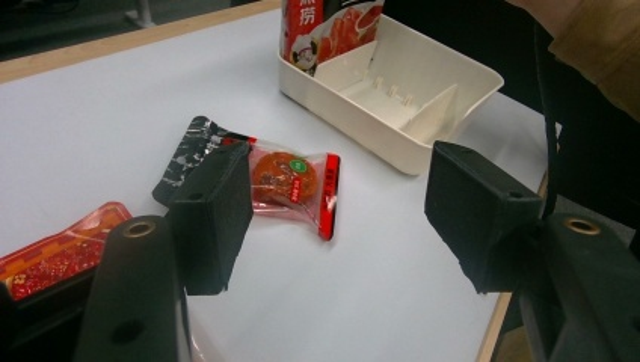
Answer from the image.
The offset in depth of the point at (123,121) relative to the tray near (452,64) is -2.2 inches.
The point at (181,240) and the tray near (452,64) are 15.6 inches apart.
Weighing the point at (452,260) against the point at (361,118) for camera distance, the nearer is the point at (452,260).
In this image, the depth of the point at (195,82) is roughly 15.8 inches.
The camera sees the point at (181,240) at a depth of 2.9 inches.
